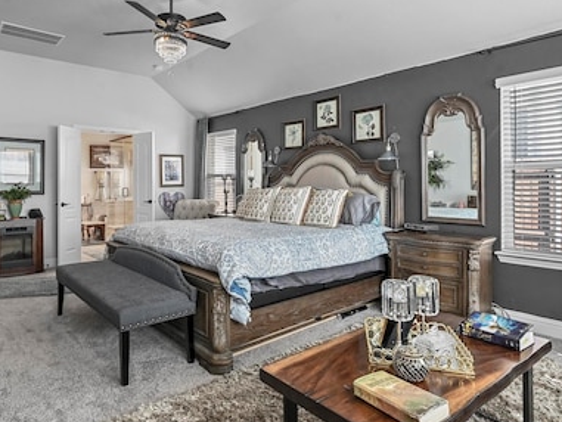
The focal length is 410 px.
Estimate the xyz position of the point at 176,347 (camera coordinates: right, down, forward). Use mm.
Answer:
(-816, 1040, 3159)

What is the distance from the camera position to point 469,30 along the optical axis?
3.80m

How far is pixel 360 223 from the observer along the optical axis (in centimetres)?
442

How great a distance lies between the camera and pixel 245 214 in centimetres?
503

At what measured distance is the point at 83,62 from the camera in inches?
228

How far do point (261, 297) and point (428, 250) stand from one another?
66.3 inches

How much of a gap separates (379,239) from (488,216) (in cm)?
97

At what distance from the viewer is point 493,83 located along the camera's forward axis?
3.93 metres

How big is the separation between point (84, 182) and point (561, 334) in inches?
357

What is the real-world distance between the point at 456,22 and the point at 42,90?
535 centimetres

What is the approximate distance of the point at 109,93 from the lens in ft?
20.6

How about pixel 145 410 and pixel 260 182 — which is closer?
pixel 145 410

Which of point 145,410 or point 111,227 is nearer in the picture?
point 145,410

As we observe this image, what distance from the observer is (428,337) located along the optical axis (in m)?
1.91

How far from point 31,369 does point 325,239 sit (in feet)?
8.03

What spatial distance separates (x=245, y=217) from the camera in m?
5.00

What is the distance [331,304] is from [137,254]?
173 cm

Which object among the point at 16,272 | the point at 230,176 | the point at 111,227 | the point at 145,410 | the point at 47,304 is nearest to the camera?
the point at 145,410

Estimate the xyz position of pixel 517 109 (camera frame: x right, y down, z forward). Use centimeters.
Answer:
(205, -90, 386)

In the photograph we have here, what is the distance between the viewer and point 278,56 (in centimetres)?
499

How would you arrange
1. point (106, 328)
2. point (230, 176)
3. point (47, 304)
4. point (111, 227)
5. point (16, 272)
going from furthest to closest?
point (111, 227)
point (230, 176)
point (16, 272)
point (47, 304)
point (106, 328)

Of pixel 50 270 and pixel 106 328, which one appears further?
pixel 50 270

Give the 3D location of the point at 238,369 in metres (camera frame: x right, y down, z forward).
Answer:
(-0.30, 1.06, 2.84)
